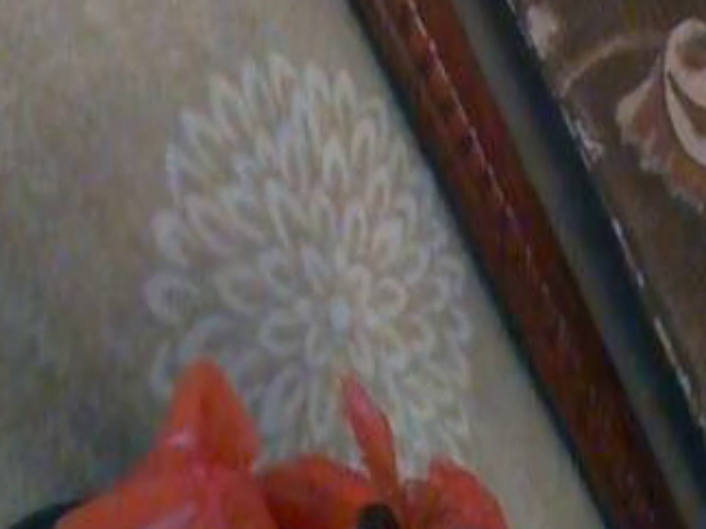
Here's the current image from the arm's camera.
> Need to know if the wooden base rail at (532, 299) is further from the camera than the spot at pixel (242, 234). Return a boolean.
True
> Which is further into the scene, the spot at pixel (595, 517) or the spot at pixel (702, 3)? Reply in plain English.
The spot at pixel (595, 517) sits farther back.
> Estimate depth: the spot at pixel (704, 253). Reply in plain English.
It's roughly 613 mm from the lens.
> Guess how far the spot at pixel (388, 120) is from the lens. Reply in plain English.
882 mm, roughly.
> Is the spot at pixel (323, 251) further away from the camera than the spot at pixel (79, 75)? Return a boolean.
True
